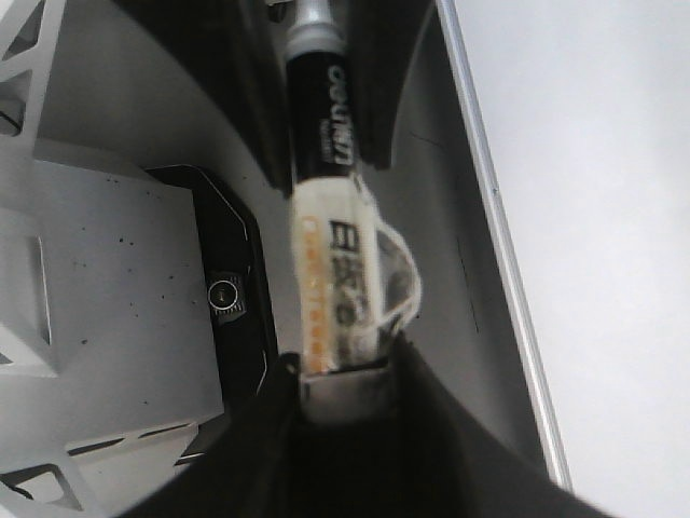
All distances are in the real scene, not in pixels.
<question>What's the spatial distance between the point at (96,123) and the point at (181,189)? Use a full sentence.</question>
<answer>The vector from the point at (96,123) to the point at (181,189) has a length of 0.353 m.</answer>
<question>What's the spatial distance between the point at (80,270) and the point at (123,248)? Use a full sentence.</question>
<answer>The vector from the point at (80,270) to the point at (123,248) has a length of 0.085 m.</answer>
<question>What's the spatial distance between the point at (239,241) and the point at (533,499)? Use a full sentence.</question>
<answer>The vector from the point at (239,241) to the point at (533,499) has a length of 0.917 m.</answer>
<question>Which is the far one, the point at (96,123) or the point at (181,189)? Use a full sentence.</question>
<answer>Between the point at (96,123) and the point at (181,189), the more distant from the lens is the point at (96,123).</answer>
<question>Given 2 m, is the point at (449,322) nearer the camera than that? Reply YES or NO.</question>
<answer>YES</answer>
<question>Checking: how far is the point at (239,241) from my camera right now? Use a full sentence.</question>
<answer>The camera sees the point at (239,241) at a depth of 0.954 m.</answer>
